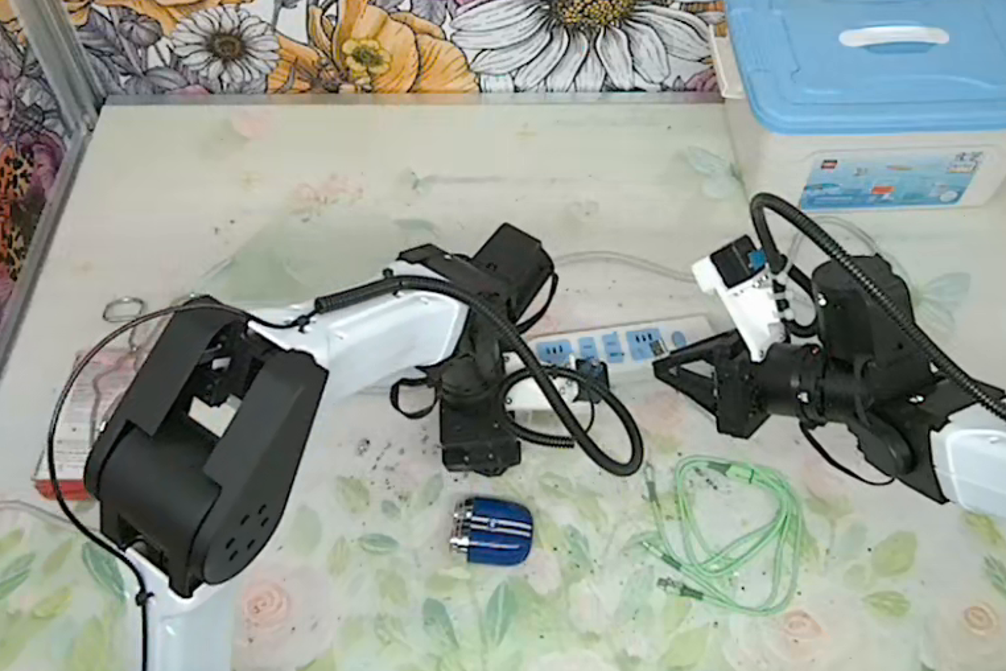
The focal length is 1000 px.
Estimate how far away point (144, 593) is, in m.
0.557
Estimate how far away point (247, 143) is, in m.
1.199
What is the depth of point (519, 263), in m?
0.804
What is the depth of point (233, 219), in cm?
112.2
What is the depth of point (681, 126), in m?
1.229
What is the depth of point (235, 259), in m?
1.095
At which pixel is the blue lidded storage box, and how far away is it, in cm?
(844, 87), 101.6 cm
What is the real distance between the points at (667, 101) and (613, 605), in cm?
65.1
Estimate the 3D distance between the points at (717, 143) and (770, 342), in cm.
44.0
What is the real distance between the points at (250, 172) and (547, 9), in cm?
39.8
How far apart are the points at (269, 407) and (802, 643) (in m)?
0.553
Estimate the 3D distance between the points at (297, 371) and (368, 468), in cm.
44.0
